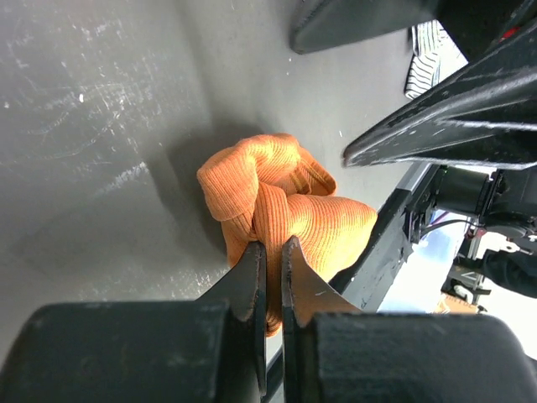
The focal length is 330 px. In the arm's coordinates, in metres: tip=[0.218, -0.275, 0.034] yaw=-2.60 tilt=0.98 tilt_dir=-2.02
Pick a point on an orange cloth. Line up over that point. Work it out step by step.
Orange cloth: at (267, 191)
Going straight down, the gripper lands at: (234, 227)
Offset right in the image ≈ -0.009 m (measured parallel to the ground, though from here the point appears right of the landing spot)
Offset up in the image ≈ 0.028 m
Image right, in the arm's axes = (cos(yaw), sin(yaw)) = (cos(-2.60), sin(-2.60)) = (-0.857, -0.516)
Image up, in the arm's axes = (-sin(yaw), cos(yaw)) = (0.516, -0.857)
Move = offset right * image right + offset up * image up = -0.009 * (-0.857, -0.516) + 0.028 * (0.516, -0.857) = (0.022, -0.019) m
New position = tip + move = (0.218, -0.275) + (0.022, -0.019) = (0.240, -0.294) m
Distance to move = sqrt(0.022^2 + (-0.019)^2) = 0.029 m
Lined up to begin with (within 0.02 m)? 0.029 >= 0.02, so no
